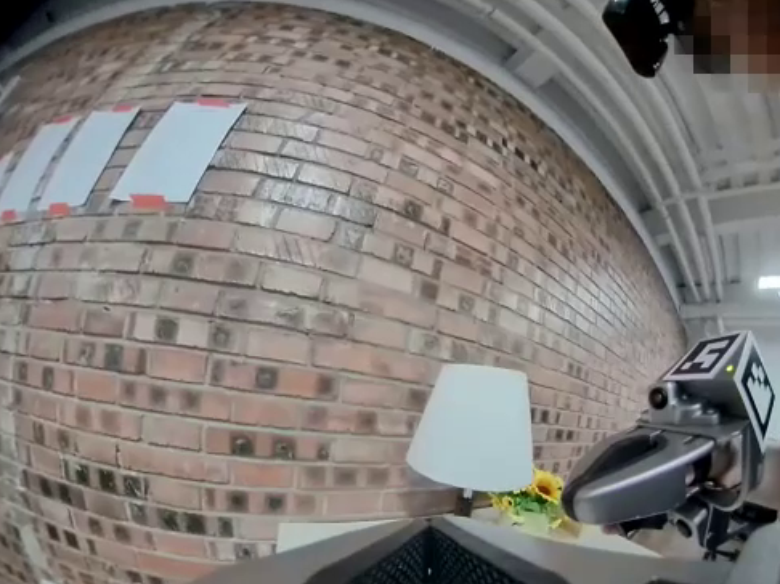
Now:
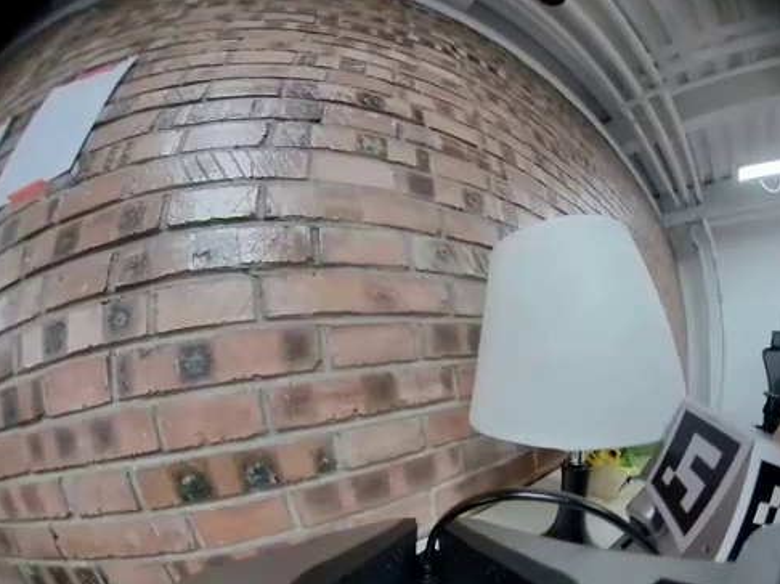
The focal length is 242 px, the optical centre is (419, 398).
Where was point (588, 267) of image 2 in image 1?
[474, 395]
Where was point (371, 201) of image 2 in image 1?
[392, 300]
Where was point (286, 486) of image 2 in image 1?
[296, 461]
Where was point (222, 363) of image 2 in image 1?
[281, 384]
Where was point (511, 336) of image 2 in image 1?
[430, 417]
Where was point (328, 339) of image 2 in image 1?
[344, 385]
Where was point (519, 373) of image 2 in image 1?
[427, 437]
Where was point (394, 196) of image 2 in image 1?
[408, 298]
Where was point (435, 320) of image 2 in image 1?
[412, 385]
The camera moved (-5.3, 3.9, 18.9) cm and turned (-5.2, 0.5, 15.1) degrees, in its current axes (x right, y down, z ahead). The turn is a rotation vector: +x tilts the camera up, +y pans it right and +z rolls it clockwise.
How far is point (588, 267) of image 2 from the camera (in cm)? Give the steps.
Match in image 1: (474, 395)
Lens distortion: too large to triangulate
Depth by eye: about 13.7 cm
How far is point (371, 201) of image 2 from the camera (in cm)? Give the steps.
Match in image 1: (392, 300)
Lens distortion: too large to triangulate
Depth by eye: about 26.0 cm
